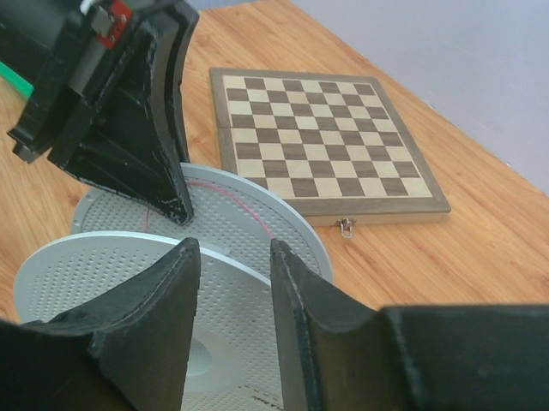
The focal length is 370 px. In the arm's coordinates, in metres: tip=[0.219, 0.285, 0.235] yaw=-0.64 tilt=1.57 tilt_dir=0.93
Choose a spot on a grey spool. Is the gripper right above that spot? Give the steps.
Grey spool: at (224, 227)
Spot straight below the gripper: (228, 272)
Error right in the image ≈ -0.001 m
Error up in the image ≈ 0.054 m
Image right, in the arm's axes = (cos(yaw), sin(yaw)) = (cos(-0.64), sin(-0.64)) = (0.802, -0.597)
Image up, in the arm's axes = (-sin(yaw), cos(yaw)) = (0.597, 0.802)
Move = error right · image right + error up · image up = -0.001 · (0.802, -0.597) + 0.054 · (0.597, 0.802) = (0.031, 0.044) m
Goal = tip + move = (0.219, 0.285) + (0.031, 0.044) = (0.250, 0.329) m
Distance to move = √(0.031² + 0.044²) = 0.054 m
Lined up (within 0.02 m)? 0.054 ≥ 0.02, so no
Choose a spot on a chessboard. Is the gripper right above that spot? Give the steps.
Chessboard: at (315, 139)
Spot straight below the gripper: (228, 272)
Error right in the image ≈ 0.125 m
Error up in the image ≈ 0.309 m
Image right, in the arm's axes = (cos(yaw), sin(yaw)) = (cos(-0.64), sin(-0.64)) = (0.802, -0.597)
Image up, in the arm's axes = (-sin(yaw), cos(yaw)) = (0.597, 0.802)
Move = error right · image right + error up · image up = 0.125 · (0.802, -0.597) + 0.309 · (0.597, 0.802) = (0.285, 0.173) m
Goal = tip + move = (0.219, 0.285) + (0.285, 0.173) = (0.504, 0.458) m
Distance to move = √(0.285² + 0.173²) = 0.333 m
Lined up (within 0.02 m)? 0.333 ≥ 0.02, so no
